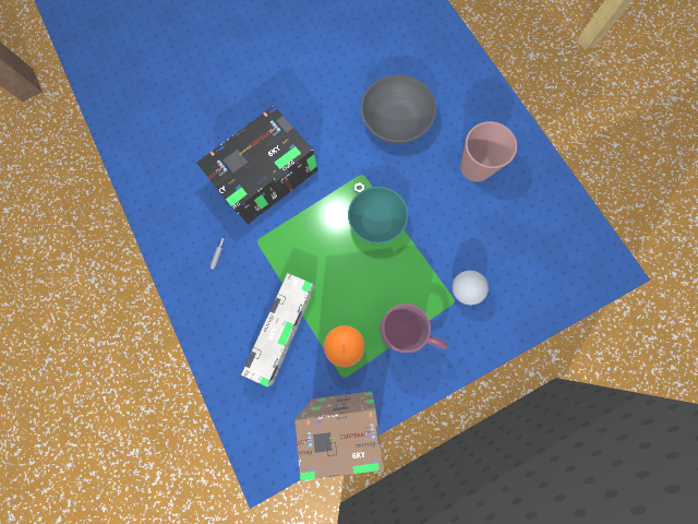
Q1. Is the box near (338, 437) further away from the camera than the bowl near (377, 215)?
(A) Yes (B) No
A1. B

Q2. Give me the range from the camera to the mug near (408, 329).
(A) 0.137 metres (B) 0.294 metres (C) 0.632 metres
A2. C

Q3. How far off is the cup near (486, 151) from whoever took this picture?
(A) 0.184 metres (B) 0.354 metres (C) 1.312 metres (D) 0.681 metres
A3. D

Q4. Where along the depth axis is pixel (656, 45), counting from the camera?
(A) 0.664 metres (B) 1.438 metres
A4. B

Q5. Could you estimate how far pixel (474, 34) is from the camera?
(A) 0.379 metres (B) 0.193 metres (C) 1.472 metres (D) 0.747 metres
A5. C

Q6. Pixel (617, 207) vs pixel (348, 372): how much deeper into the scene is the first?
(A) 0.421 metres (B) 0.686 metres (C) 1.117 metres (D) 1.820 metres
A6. B

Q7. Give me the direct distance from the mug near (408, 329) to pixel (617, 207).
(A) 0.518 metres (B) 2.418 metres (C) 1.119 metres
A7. C

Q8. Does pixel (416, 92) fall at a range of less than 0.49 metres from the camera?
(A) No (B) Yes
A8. A

